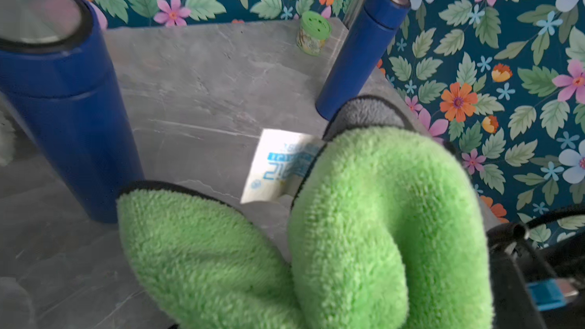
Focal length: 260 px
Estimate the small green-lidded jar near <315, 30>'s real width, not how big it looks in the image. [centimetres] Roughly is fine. About 7 centimetres
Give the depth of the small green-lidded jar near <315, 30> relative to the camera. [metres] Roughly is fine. About 0.57 metres
